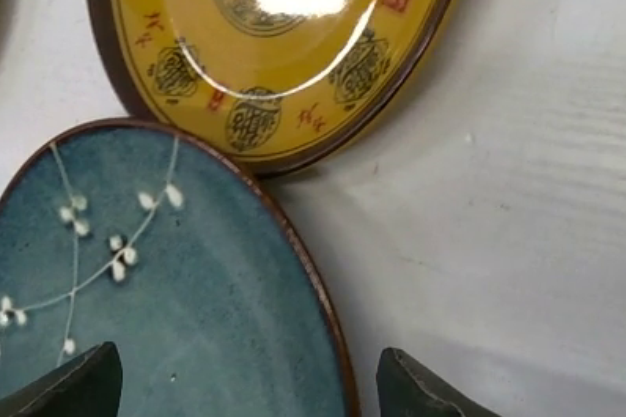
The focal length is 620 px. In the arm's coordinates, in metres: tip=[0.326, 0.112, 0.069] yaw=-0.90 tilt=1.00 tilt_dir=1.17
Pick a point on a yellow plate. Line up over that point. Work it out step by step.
Yellow plate: pixel (261, 29)
Going straight down, the gripper lands at: (322, 344)
Error right in the image ≈ -0.034 m
Error up in the image ≈ 0.101 m
Image right, in the arm's axes = (cos(yaw), sin(yaw)) = (cos(-0.90), sin(-0.90)) = (0.622, -0.783)
Image up, in the arm's axes = (-sin(yaw), cos(yaw)) = (0.783, 0.622)
Move = error right × image right + error up × image up = -0.034 × (0.622, -0.783) + 0.101 × (0.783, 0.622) = (0.058, 0.089) m
Goal = tip + move = (0.326, 0.112) + (0.058, 0.089) = (0.384, 0.201) m
Distance to move = √(0.058² + 0.089²) = 0.106 m
Already lined up (within 0.02 m)? 0.106 ≥ 0.02, so no
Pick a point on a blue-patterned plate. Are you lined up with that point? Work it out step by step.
Blue-patterned plate: pixel (128, 238)
Going straight down, the gripper lands at: (322, 344)
Error right in the image ≈ -0.095 m
Error up in the image ≈ 0.032 m
Image right, in the arm's axes = (cos(yaw), sin(yaw)) = (cos(-0.90), sin(-0.90)) = (0.622, -0.783)
Image up, in the arm's axes = (-sin(yaw), cos(yaw)) = (0.783, 0.622)
Move = error right × image right + error up × image up = -0.095 × (0.622, -0.783) + 0.032 × (0.783, 0.622) = (-0.034, 0.094) m
Goal = tip + move = (0.326, 0.112) + (-0.034, 0.094) = (0.292, 0.206) m
Distance to move = √((-0.034)² + 0.094²) = 0.100 m
Lined up (within 0.02 m)? 0.100 ≥ 0.02, so no
